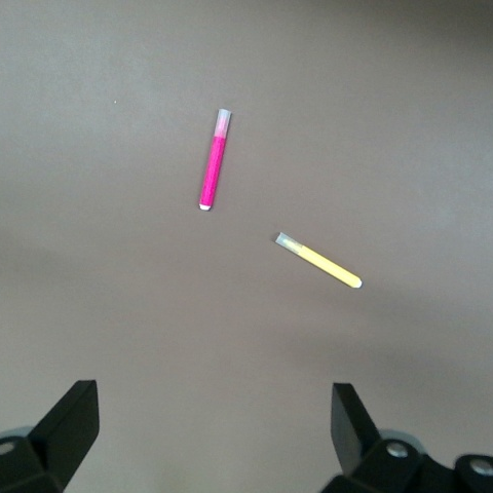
1. Looking from the camera, on which side of the magenta pen at pixel <207, 194> would you find the yellow pen at pixel <282, 240>, right or left?
right
2. Counting the yellow pen at pixel <282, 240> and the magenta pen at pixel <207, 194>, how many lie further right in the image than the magenta pen at pixel <207, 194>: one or none?
one
